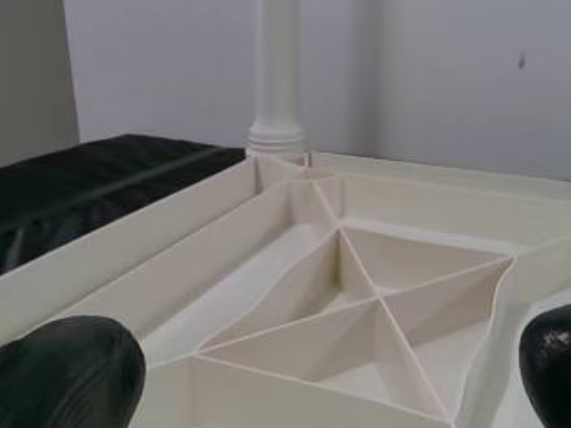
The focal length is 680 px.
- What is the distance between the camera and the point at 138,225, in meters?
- about 0.358 m
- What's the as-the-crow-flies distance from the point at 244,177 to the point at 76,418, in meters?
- about 0.423 m
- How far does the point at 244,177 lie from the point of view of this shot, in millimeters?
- about 495 mm
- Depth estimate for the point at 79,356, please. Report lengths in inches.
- about 3.2 in
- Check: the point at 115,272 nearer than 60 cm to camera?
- yes
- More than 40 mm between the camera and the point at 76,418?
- yes
